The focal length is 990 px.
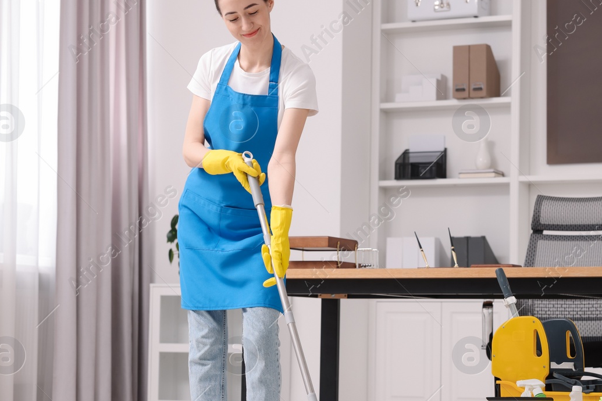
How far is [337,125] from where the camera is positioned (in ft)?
16.1

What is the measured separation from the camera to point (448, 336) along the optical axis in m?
4.85

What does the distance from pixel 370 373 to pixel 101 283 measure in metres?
1.43

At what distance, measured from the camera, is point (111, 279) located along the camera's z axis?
4816mm

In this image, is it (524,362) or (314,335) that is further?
(314,335)

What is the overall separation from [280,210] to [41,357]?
7.85 ft

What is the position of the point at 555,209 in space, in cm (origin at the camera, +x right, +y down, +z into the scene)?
(99, 3, 381)

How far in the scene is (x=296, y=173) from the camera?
16.6ft

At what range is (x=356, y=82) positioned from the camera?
5.10 m

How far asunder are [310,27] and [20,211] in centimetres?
169

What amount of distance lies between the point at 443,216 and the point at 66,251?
1961 millimetres

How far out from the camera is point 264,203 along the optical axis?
2.54 metres

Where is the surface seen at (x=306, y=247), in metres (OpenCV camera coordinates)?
(0.02, 0.16, 3.32)

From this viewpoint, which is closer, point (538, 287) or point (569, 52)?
point (538, 287)

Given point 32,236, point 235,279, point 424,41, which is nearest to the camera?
point 235,279

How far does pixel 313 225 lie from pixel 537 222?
1.36 metres

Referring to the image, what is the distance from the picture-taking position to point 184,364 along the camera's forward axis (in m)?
4.75

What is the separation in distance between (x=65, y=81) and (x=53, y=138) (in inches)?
10.3

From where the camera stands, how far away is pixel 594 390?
2684 millimetres

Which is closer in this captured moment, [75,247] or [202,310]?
[202,310]

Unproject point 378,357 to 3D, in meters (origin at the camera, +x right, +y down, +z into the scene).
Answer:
(0.39, 0.80, 5.00)

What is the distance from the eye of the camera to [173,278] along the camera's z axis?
5.11 meters

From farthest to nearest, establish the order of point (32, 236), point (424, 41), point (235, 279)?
point (424, 41) → point (32, 236) → point (235, 279)
